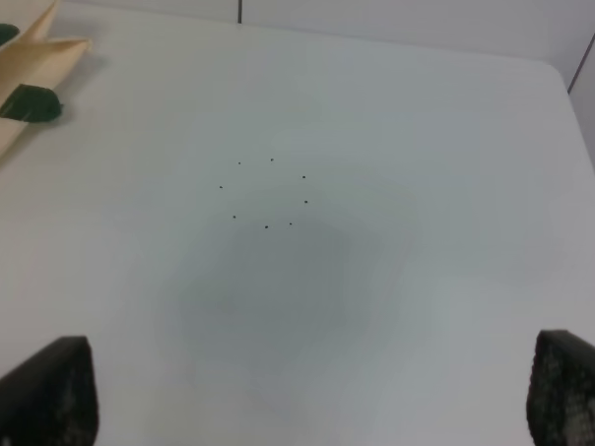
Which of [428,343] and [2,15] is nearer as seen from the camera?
[428,343]

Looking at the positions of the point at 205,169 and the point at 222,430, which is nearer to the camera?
the point at 222,430

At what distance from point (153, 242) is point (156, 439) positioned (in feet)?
0.518

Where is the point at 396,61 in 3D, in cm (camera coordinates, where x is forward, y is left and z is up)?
(66.8, -10.9, 17.9)

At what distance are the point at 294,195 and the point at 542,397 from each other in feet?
1.347

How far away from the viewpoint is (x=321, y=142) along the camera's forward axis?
1.862 feet

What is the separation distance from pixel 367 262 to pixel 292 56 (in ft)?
0.942

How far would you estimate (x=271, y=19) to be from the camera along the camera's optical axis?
0.702 meters

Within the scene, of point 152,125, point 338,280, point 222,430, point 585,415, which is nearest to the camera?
point 585,415

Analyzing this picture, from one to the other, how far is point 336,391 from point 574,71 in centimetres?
53.0

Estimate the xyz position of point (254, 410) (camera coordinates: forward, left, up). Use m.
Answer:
(0.388, 0.028, -0.121)

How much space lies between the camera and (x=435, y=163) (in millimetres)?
560

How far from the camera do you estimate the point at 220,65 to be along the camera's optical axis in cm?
63.7

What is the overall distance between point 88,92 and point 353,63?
0.913 ft

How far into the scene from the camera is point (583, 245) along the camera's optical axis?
50.5 centimetres

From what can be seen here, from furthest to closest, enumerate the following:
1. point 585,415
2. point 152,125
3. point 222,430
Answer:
point 152,125 > point 222,430 > point 585,415

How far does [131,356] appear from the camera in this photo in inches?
16.03

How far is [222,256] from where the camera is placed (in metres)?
0.469

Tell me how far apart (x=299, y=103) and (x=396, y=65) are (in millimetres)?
132

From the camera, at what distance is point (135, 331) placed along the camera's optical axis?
0.420m

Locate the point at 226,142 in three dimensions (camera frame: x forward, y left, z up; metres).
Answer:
(0.558, 0.066, 0.075)

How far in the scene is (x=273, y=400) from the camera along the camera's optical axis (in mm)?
394

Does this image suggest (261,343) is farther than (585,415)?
Yes
